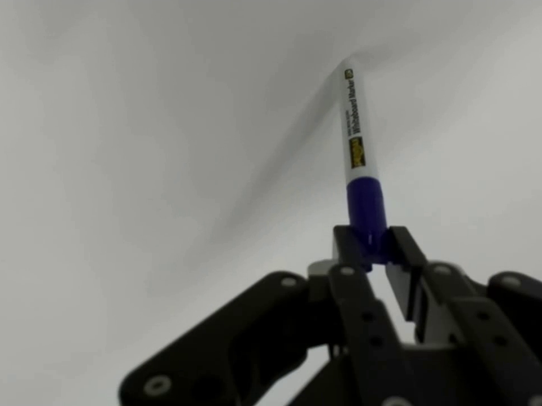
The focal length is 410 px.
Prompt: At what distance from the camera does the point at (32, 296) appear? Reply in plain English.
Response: About 323mm.

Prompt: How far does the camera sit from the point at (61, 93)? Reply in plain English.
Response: Roughly 232mm from the viewpoint.

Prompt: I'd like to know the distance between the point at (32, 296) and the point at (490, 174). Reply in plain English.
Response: Somewhere around 364mm.

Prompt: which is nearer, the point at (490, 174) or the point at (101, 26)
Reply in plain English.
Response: It looks like the point at (101, 26) is nearer.

